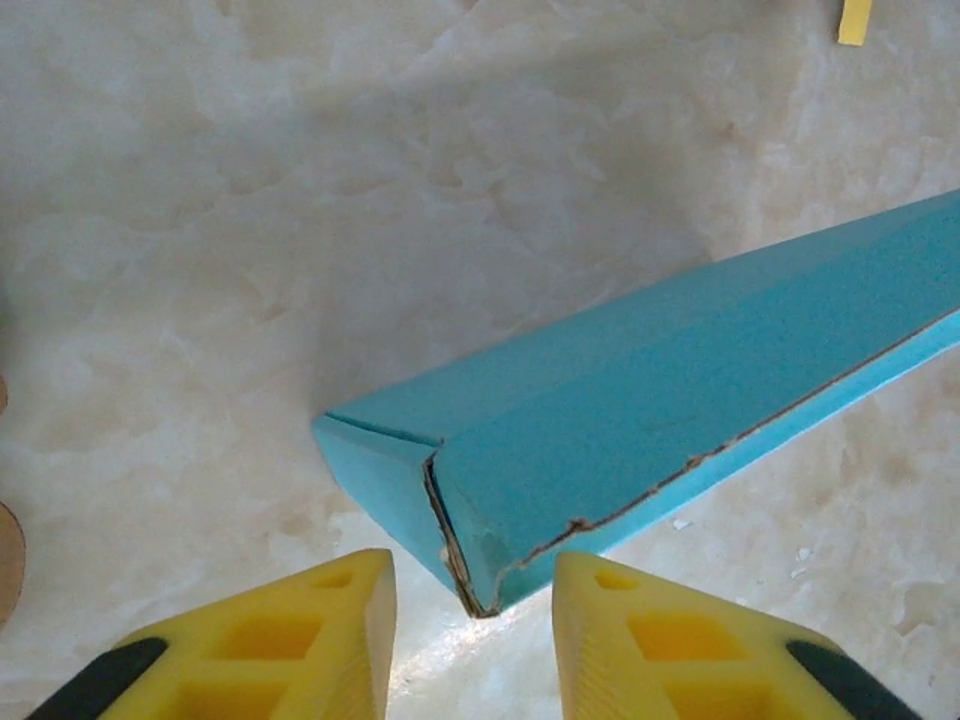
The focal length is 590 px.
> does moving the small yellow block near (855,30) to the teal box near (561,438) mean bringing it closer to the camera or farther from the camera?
Closer
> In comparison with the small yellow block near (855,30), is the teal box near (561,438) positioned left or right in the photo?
Left
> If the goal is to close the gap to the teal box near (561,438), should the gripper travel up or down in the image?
Up
